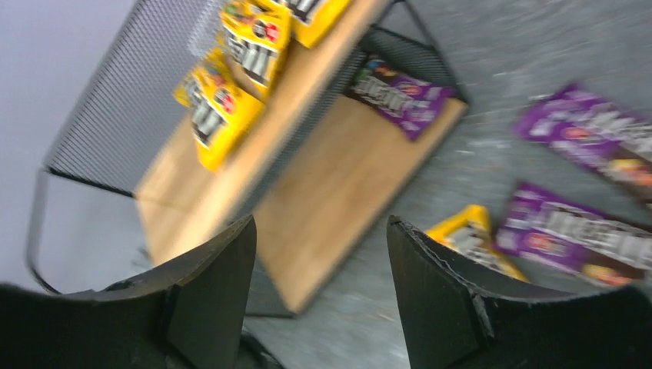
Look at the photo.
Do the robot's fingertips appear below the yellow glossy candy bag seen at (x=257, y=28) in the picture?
Yes.

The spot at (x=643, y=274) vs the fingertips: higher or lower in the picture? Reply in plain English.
In the picture, the spot at (x=643, y=274) appears lower than the fingertips.

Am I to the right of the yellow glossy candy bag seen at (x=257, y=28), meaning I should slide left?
yes

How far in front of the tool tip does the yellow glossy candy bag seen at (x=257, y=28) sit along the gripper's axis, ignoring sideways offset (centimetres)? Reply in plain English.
Counting only the direction the gripper points, the yellow glossy candy bag seen at (x=257, y=28) is ahead of the jaw tips by 15.2 cm.

